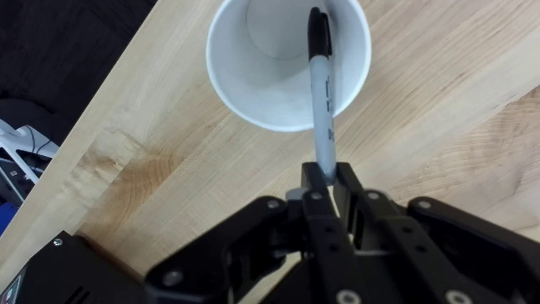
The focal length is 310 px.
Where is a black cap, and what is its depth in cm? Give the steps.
Position in the image: (319, 37)
Edge pixels: (307, 33), (329, 31)
Size in the image = sqrt((329 - 307)^2 + (33 - 31)^2) = 22 px
Real size ≈ 1.3 cm
Depth = focal length * real size / size in the image = 310 * 1.3 / 22 = 18.3 cm
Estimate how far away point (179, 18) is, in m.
0.274
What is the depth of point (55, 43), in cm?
120.4
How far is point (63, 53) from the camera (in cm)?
121.6
